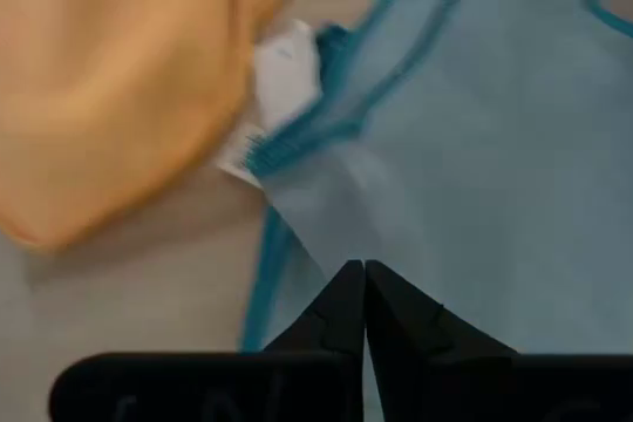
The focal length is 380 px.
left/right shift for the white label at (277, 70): left by 3.5 centimeters
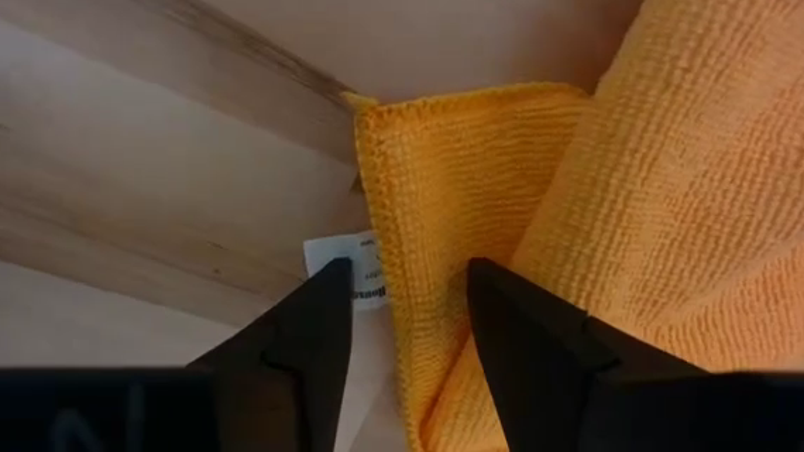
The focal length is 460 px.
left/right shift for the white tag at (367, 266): left by 1.2 centimeters
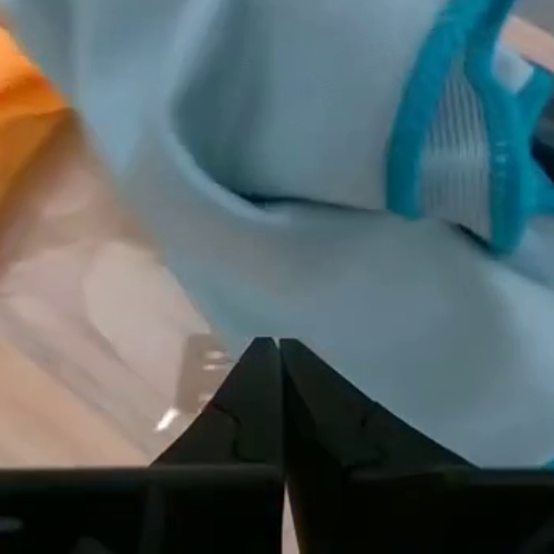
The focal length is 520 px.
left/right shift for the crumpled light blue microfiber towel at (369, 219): right by 2.3 centimeters
